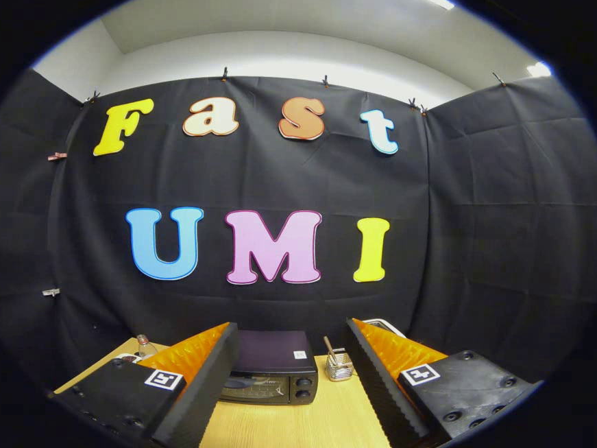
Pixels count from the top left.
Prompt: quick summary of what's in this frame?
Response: A fisheye view past two gripper jaws toward a wooden table with a dark oven-like appliance and a few small items, in front of a black curtain with colorful letters on it.

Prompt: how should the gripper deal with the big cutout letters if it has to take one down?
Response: Pinch it gently by an edge and ease it off slowly so neither the letter nor the cloth behind it tears.

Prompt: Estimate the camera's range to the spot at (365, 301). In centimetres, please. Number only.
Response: 89.3

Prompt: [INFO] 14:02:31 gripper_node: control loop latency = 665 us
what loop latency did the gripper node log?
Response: 665 us

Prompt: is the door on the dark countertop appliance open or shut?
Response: It looks shut.

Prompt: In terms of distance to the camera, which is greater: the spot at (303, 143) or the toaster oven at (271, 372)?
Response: spot at (303, 143)

